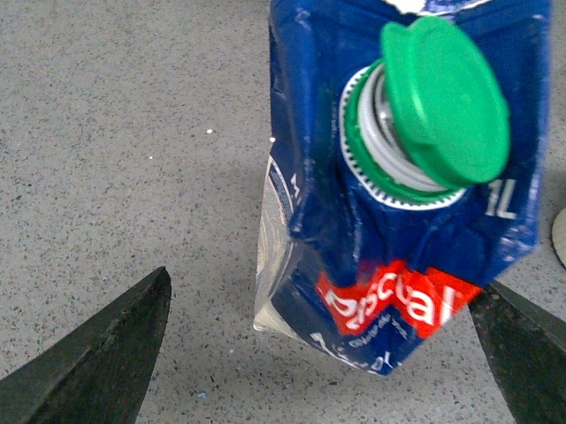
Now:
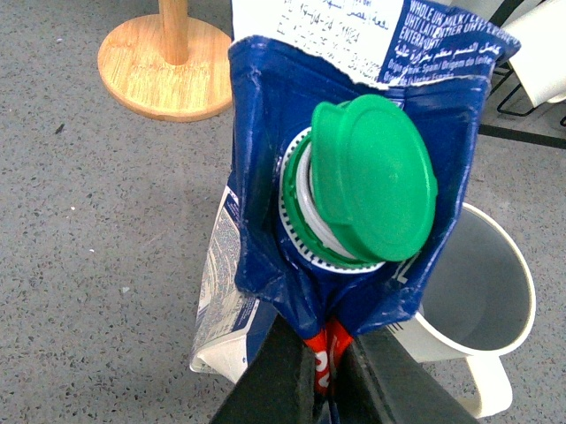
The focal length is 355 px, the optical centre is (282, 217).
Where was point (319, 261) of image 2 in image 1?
moved
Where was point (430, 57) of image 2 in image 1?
out of view
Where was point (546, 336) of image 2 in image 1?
out of view
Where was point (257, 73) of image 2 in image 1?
moved
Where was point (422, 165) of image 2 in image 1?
moved
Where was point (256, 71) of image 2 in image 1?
moved
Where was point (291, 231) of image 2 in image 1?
moved
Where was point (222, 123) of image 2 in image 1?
hidden
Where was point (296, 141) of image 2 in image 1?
moved
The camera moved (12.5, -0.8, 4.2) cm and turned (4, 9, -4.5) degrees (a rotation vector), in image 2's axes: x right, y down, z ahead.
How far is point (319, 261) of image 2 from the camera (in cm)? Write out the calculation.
In image 1: it moved, so can't triangulate
Depth: about 7.4 cm
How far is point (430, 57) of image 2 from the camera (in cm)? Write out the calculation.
In image 1: out of view, so can't triangulate
Depth: about 8.4 cm
